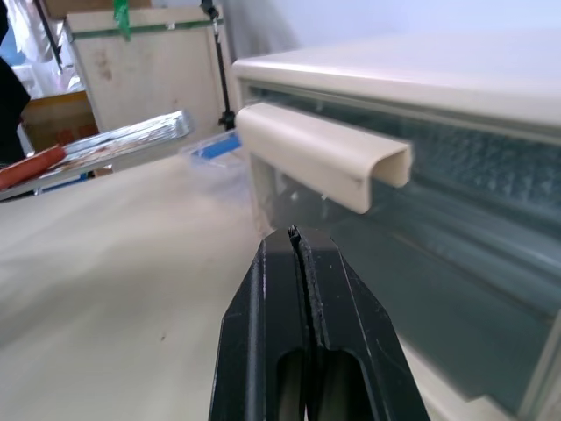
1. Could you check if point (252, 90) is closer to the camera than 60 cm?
yes
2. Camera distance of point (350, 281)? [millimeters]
Maybe 69 mm.
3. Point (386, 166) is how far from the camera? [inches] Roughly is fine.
About 7 in from the camera.
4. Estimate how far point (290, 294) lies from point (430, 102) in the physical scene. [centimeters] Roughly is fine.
I get 13 cm.
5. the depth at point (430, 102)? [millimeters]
The depth is 154 mm.
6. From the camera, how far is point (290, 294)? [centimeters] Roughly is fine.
About 7 cm from the camera.
